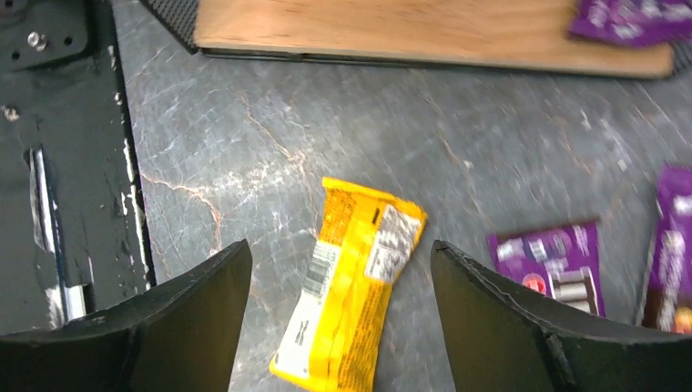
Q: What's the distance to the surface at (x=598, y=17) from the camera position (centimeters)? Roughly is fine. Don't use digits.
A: Twenty-one centimetres
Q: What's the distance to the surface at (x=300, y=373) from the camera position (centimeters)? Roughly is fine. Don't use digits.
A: Twenty-three centimetres
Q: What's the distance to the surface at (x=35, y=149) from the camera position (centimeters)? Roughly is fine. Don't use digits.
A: Twenty-seven centimetres
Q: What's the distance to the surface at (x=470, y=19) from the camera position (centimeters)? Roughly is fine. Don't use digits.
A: Twenty-four centimetres
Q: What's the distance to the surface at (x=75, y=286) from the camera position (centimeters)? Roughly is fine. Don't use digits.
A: Twenty-six centimetres
